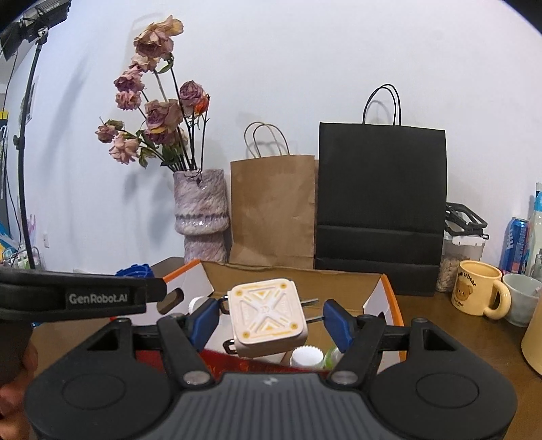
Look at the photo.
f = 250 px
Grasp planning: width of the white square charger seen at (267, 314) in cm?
4 centimeters
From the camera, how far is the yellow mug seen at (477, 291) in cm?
33 centimeters
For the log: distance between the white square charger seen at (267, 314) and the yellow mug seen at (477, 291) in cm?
42 centimeters
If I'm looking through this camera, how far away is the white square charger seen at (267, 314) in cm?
13 centimeters
